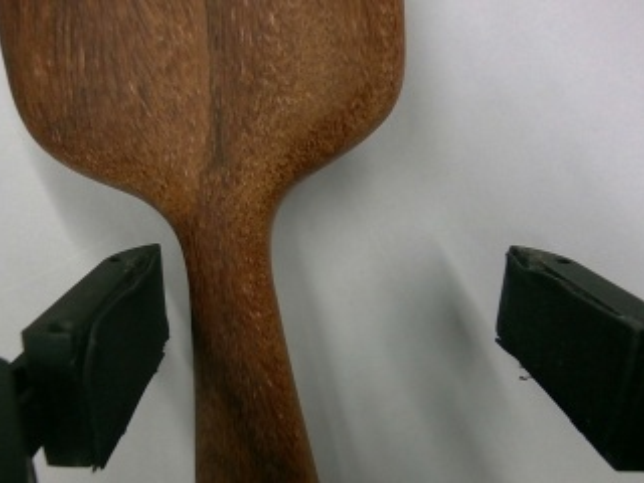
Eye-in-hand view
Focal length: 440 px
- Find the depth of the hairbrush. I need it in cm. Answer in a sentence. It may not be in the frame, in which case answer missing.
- missing
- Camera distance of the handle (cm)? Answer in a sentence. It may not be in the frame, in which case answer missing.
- Along the camera's viewing axis, the handle is 8.6 cm out.
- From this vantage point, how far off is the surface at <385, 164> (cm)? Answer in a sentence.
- The surface at <385, 164> sits 11.8 cm from the camera.
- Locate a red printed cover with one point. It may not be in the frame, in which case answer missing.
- missing
